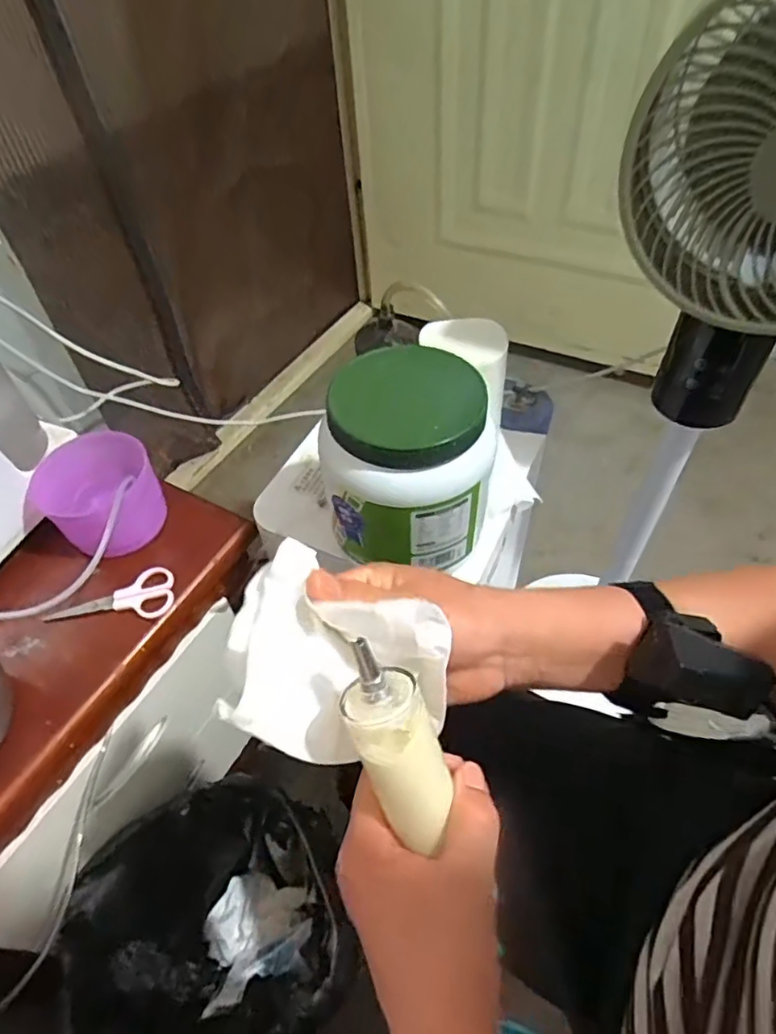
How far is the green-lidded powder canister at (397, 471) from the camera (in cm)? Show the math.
Edges: (408, 346), (408, 565)
Physical span ≈ 17.6 cm
Apparent span = 565 - 346 = 219 px
Focal length ≈ 600 px
Distance = focal length * physical span / apparent span = 600 * 17.6 / 219 = 48.2 cm
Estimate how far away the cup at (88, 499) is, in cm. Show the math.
Edges: (25, 497), (165, 498)
Physical span ≈ 13.4 cm
Apparent span = sqrt((165 - 25)^2 + (498 - 497)^2) = 140 px
Distance = focal length * physical span / apparent span = 600 * 13.4 / 140 = 57.4 cm
